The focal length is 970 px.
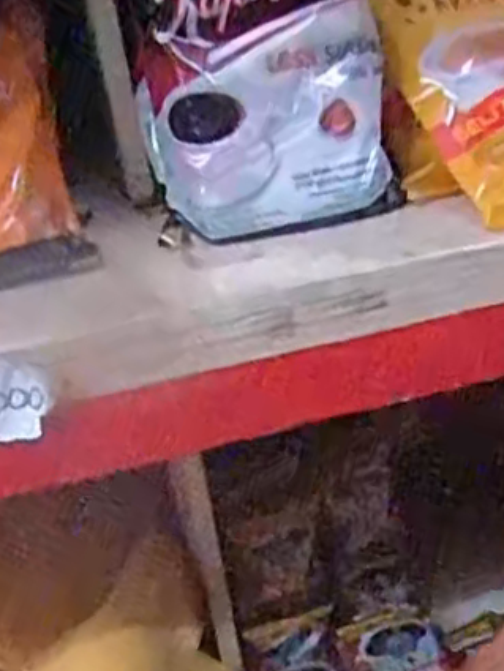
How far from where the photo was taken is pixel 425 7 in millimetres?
498

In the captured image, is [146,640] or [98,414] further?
[146,640]

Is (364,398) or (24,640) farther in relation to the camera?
(24,640)

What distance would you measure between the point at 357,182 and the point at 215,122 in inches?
2.91

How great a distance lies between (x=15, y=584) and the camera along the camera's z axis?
0.683m

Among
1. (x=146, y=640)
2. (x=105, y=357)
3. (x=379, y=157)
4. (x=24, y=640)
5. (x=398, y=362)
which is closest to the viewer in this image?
(x=105, y=357)

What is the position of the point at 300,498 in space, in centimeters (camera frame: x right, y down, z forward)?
(3.6, 11.9, 70.6)

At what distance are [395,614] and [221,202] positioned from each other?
42.3cm

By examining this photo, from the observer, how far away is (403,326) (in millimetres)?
408

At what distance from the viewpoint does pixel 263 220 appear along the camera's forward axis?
45.3 centimetres

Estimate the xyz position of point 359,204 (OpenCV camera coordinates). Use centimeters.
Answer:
(5.2, -6.3, 46.4)

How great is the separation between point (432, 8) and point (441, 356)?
0.637 feet

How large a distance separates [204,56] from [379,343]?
0.149m

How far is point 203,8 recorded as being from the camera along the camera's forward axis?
16.64 inches

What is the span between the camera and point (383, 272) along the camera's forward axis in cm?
39.6

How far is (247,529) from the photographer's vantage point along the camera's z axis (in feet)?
2.323

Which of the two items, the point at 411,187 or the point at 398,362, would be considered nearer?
the point at 398,362

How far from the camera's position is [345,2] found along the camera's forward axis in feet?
1.424

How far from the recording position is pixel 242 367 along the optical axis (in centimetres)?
39.6

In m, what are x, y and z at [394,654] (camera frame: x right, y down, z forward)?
(0.107, 0.241, 0.721)

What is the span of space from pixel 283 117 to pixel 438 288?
0.354 feet

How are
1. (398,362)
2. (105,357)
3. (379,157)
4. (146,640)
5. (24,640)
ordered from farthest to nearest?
(24,640), (146,640), (379,157), (398,362), (105,357)

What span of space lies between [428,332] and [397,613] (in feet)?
1.303
